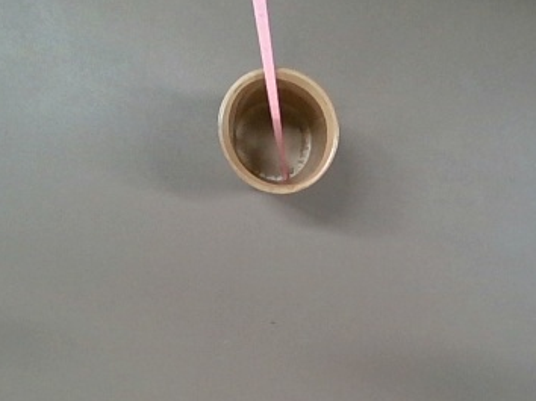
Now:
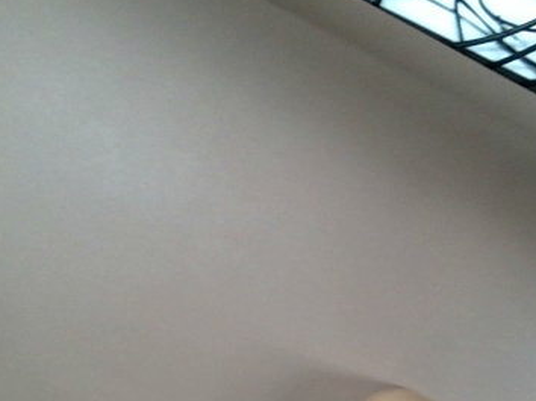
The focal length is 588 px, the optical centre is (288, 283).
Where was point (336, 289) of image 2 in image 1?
[184, 29]
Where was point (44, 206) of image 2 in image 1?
out of view
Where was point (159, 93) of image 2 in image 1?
out of view
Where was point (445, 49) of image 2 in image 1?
out of view
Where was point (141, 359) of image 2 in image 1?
[16, 146]
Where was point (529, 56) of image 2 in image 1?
out of view
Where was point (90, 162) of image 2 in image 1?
out of view
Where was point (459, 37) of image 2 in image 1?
out of view
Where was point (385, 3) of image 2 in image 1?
out of view
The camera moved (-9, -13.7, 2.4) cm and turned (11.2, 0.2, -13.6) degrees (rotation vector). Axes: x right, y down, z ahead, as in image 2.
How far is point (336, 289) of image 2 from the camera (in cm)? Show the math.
Same point in image 1: (184, 29)
Lens distortion: small
With the camera's turn undone = (184, 29) rotated by (-11.2, -0.2, 13.6) degrees = (234, 139)
Disparity in y = 139 - 289 = -150 px
Pixels from centre = 139 - 283 = -144 px
Depth = (focal length * move down - pixels from centre * move ahead) / disparity = (588 * (-13.7) - (-144) * 2.4) / (-150) = (-8055.6 - (-345.6)) / (-150) = -7710 / (-150) = 51.4 cm
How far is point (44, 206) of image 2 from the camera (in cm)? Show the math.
Same point in image 1: out of view, so can't triangulate
Depth: about 50.1 cm
